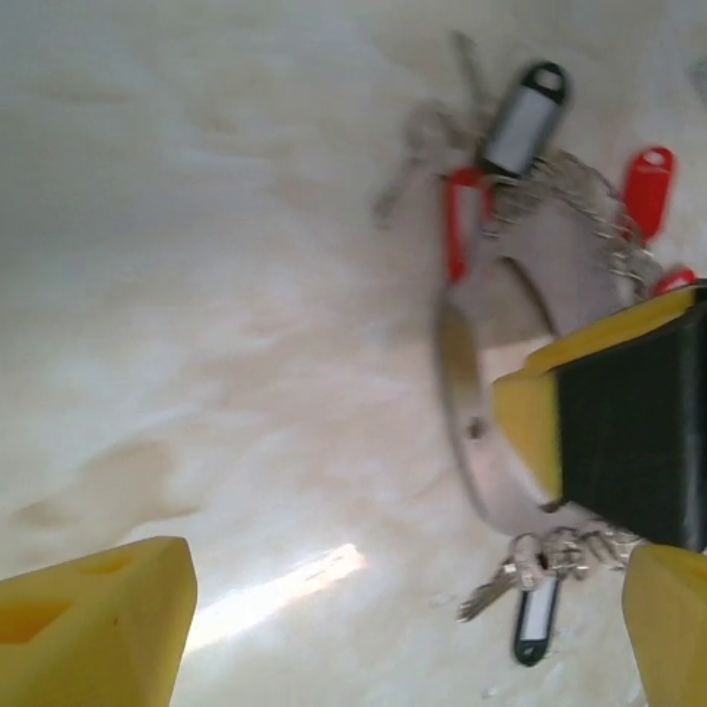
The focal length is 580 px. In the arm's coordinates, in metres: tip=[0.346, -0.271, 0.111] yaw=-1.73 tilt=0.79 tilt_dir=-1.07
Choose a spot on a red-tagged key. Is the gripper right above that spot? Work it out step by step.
Red-tagged key: pixel (653, 168)
Going straight down, the gripper lands at: (204, 473)
Gap right in the image ≈ 0.208 m
Gap up in the image ≈ 0.126 m
Image right, in the arm's axes = (cos(yaw), sin(yaw)) = (cos(-1.73), sin(-1.73)) = (-0.159, -0.987)
Image up, in the arm's axes = (-sin(yaw), cos(yaw)) = (0.987, -0.159)
Move = gap right · image right + gap up · image up = 0.208 · (-0.159, -0.987) + 0.126 · (0.987, -0.159) = (0.091, -0.225) m
Target = tip + move = (0.346, -0.271) + (0.091, -0.225) = (0.437, -0.496) m
Distance to move = √(0.091² + (-0.225)²) = 0.243 m
Lined up (within 0.02 m)? 0.243 ≥ 0.02, so no
